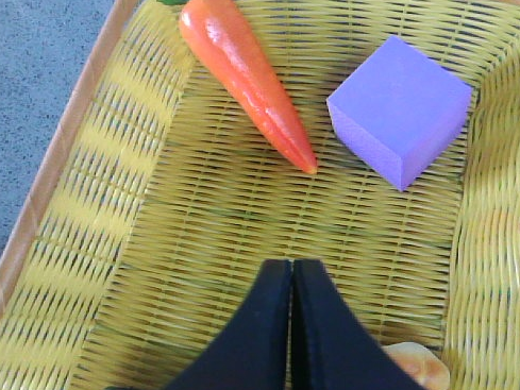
width of the purple cube in scene (inches): 3.0
the toy carrot camera depth (inches): 13.4
